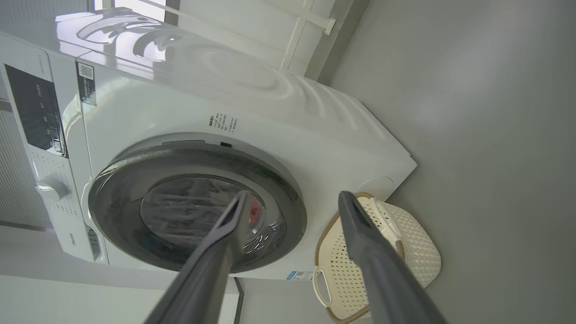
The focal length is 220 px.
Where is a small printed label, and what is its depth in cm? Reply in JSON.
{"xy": [220, 122], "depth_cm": 40.2}
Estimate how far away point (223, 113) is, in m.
0.39
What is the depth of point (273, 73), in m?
0.66
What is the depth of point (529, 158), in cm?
34.4
